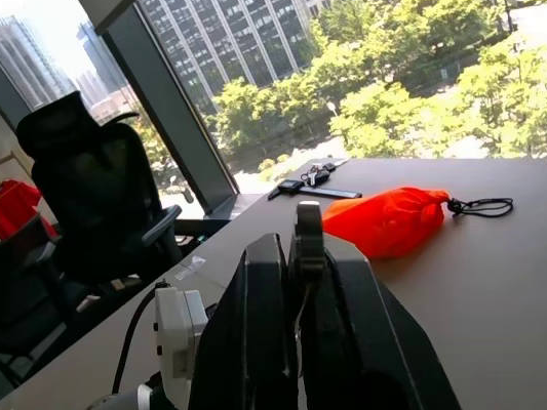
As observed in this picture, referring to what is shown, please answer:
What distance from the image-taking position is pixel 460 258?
46.9 cm

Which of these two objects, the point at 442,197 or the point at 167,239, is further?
the point at 167,239

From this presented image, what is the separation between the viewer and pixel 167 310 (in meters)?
0.27

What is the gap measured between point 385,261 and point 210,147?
134.6 centimetres

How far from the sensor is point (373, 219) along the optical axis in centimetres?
52.1

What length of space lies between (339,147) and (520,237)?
97.8cm

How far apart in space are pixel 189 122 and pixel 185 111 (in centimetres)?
4.8

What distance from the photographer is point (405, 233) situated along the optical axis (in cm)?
50.3

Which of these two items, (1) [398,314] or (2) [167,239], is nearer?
(1) [398,314]

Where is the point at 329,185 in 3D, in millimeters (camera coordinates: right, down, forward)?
(110, -37, 794)

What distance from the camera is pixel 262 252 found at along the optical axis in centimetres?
8.7

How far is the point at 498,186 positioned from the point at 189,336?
475mm

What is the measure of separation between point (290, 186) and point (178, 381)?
1.980ft

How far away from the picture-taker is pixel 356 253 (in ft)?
0.27

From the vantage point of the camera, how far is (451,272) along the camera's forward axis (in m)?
0.46

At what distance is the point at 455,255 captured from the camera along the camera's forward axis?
478mm

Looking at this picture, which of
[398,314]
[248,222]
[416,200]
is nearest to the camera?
[398,314]

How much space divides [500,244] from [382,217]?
0.13 meters

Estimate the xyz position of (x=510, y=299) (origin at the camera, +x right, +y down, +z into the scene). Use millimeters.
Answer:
(225, 91, 391)

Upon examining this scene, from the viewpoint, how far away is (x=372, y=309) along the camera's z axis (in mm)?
70

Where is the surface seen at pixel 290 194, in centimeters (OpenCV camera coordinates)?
(3.6, -2.0, 83.2)

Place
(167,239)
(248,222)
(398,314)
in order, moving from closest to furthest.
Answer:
(398,314) < (248,222) < (167,239)
